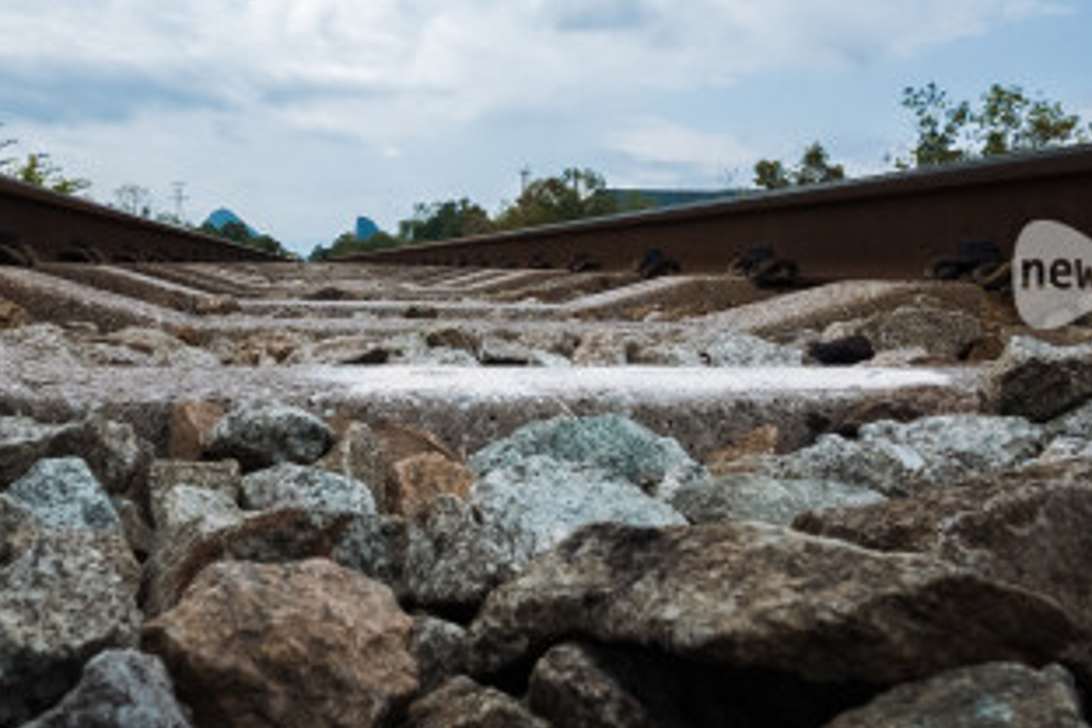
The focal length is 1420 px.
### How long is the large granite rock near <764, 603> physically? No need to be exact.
around 10 cm

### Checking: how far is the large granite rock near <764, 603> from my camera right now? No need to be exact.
around 24 cm

